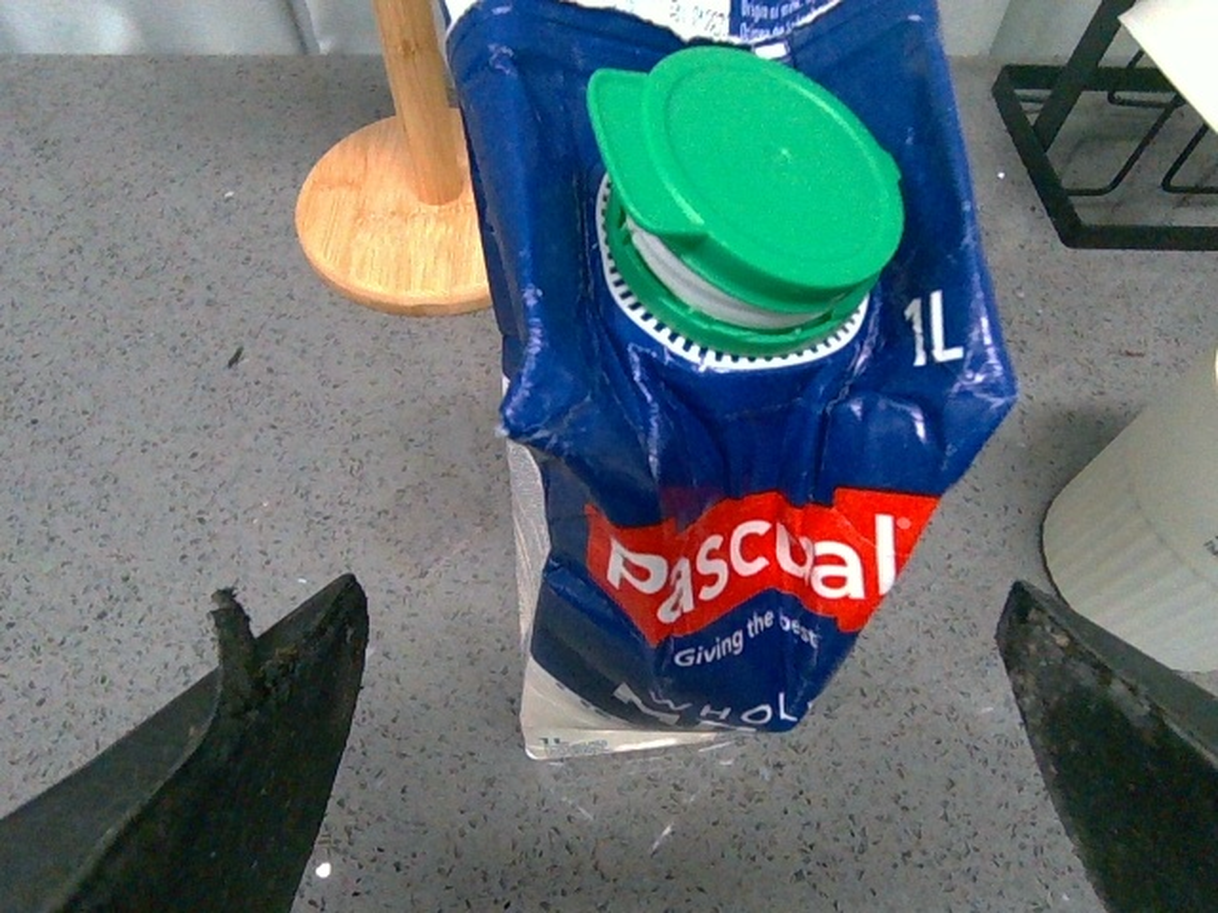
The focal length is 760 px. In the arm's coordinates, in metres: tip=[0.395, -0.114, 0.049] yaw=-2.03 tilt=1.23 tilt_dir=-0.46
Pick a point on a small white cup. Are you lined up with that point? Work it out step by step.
Small white cup: at (1131, 527)
Where the gripper would land if lowered vertically: (683, 607)
Offset right in the image ~ 0.147 m
Offset up in the image ~ 0.082 m
Image right, in the arm's axes = (cos(yaw), sin(yaw)) = (cos(-2.03), sin(-2.03)) = (-0.443, -0.896)
Image up, in the arm's axes = (-sin(yaw), cos(yaw)) = (0.896, -0.443)
Move = offset right * image right + offset up * image up = 0.147 * (-0.443, -0.896) + 0.082 * (0.896, -0.443) = (0.008, -0.168) m
Target = tip + move = (0.395, -0.114) + (0.008, -0.168) = (0.403, -0.282) m
Length of the move = sqrt(0.008**2 + (-0.168)**2) = 0.168 m
Lined up (within 0.02 m)? 0.168 >= 0.02, so no
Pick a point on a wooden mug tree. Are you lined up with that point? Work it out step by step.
Wooden mug tree: at (387, 219)
Where the gripper would land if lowered vertically: (683, 607)
Offset right in the image ~ -0.108 m
Offset up in the image ~ 0.254 m
Image right, in the arm's axes = (cos(yaw), sin(yaw)) = (cos(-2.03), sin(-2.03)) = (-0.443, -0.896)
Image up, in the arm's axes = (-sin(yaw), cos(yaw)) = (0.896, -0.443)
Move = offset right * image right + offset up * image up = -0.108 * (-0.443, -0.896) + 0.254 * (0.896, -0.443) = (0.275, -0.016) m
Target = tip + move = (0.395, -0.114) + (0.275, -0.016) = (0.670, -0.130) m
Length of the move = sqrt(0.275**2 + (-0.016)**2) = 0.275 m
Lined up (within 0.02 m)? 0.275 >= 0.02, so no
